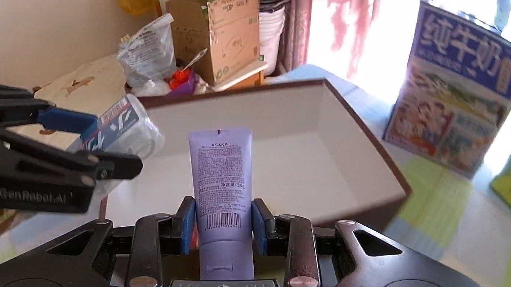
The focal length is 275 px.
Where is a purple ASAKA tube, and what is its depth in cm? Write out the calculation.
Pixel: (222, 175)
Opposite edges: (196, 205), (251, 204)
Span in the image = sqrt((251 - 196)^2 + (205 - 204)^2) = 55 px
Actual span ≈ 2.7 cm
Depth = focal length * actual span / span in the image = 275 * 2.7 / 55 = 13.5 cm
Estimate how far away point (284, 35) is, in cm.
160.3
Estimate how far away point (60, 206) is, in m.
0.106
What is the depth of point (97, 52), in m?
1.523
